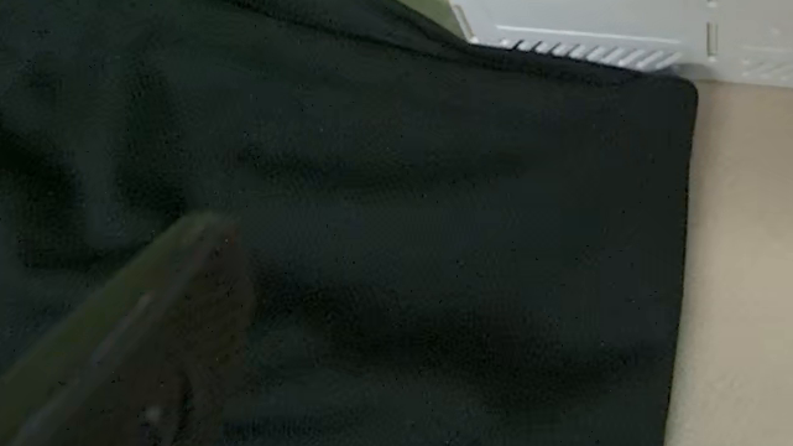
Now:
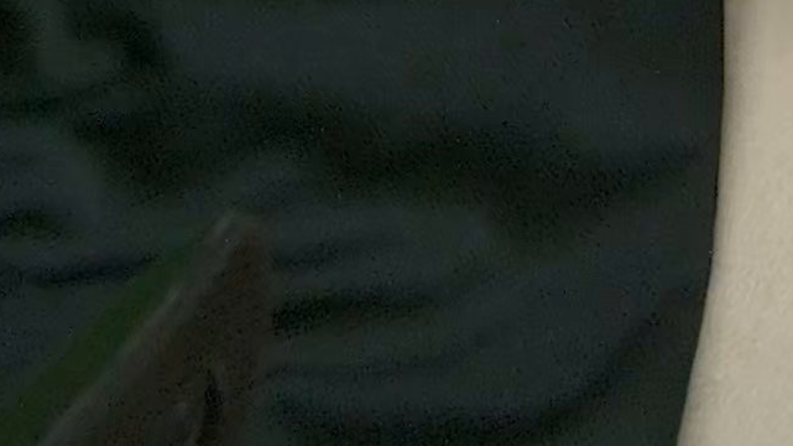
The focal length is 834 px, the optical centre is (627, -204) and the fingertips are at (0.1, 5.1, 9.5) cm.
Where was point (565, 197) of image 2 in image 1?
[535, 388]
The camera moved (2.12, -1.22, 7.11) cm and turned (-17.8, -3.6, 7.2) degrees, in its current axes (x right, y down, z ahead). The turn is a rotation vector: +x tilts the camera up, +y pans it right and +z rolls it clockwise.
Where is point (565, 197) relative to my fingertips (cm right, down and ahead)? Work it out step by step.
In image 1: (535, 388)
Lens distortion: small, but non-square pixels can throw off triangulation
Depth by eye ≈ 19.9 cm
Right of the camera ≈ -1.5 cm
Down from the camera ≈ 8.9 cm
Offset = (right, down, depth) - fingertips = (-1.5, 8.9, 19.9) - (0.1, 5.1, 9.5) = (-1.6, 3.8, 10.4) cm
Between the fingers? no
